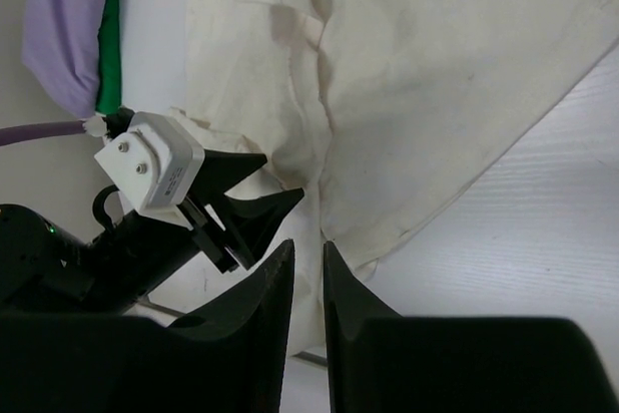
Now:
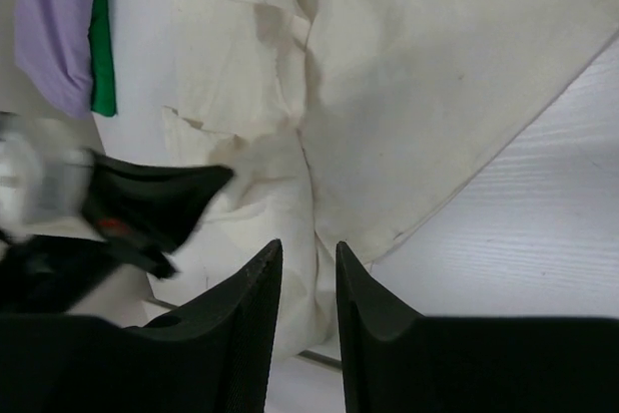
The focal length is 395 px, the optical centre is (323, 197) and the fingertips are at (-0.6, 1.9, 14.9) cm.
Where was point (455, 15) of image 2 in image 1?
[465, 18]
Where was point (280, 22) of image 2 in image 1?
[295, 23]
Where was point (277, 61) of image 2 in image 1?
[291, 60]
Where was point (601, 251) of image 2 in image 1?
[604, 246]
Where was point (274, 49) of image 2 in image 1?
[288, 49]
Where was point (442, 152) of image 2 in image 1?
[451, 150]
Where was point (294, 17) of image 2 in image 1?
[309, 18]
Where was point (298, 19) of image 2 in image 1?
[313, 20]
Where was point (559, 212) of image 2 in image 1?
[564, 208]
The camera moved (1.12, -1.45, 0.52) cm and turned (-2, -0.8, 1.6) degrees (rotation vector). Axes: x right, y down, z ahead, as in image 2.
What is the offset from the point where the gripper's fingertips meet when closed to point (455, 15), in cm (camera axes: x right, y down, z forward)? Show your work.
In image 1: (465, 18)
Lens distortion: small
Without the rotation = (465, 18) rotated by (2, 0.8, -1.6) degrees = (468, -4)
Shift in y = -4 - 15 = -19 px
Pixels from centre = -4 - 197 = -201 px
Depth = (focal length * move down - pixels from centre * move ahead) / shift = (395 * (-1.45) - (-201) * 0.52) / (-19) = (-572.75 - (-104.52)) / (-19) = -468.23 / (-19) = 24.6 cm
Right of the camera ≈ 8.3 cm
Down from the camera ≈ -11.5 cm
Offset = (right, down, depth) - fingertips = (8.3, -11.5, 24.6) - (-0.6, 1.9, 14.9) = (8.9, -13.4, 9.7) cm
Between the fingers? no
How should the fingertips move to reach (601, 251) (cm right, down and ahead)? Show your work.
In image 1: (604, 246)
Lens distortion: small
Without the rotation = (604, 246) rotated by (2, 0.8, -1.6) degrees = (612, 224)
Shift in y = 224 - 251 = -27 px
Pixels from centre = 224 - 197 = 27 px
Depth = (focal length * move down - pixels from centre * move ahead) / shift = (395 * (-1.45) - 27 * 0.52) / (-27) = (-572.75 - 14.04) / (-27) = -586.79 / (-27) = 21.7 cm
Right of the camera ≈ 15.5 cm
Down from the camera ≈ 3.0 cm
Offset = (right, down, depth) - fingertips = (15.5, 3.0, 21.7) - (-0.6, 1.9, 14.9) = (16.1, 1.1, 6.8) cm
Between the fingers? no
